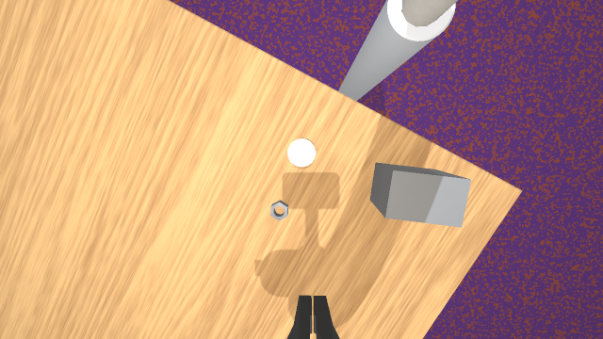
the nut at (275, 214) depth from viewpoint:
412 mm
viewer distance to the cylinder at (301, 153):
367 mm
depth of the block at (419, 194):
315 mm
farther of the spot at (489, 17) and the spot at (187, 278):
The spot at (489, 17)
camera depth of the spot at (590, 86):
1038 mm
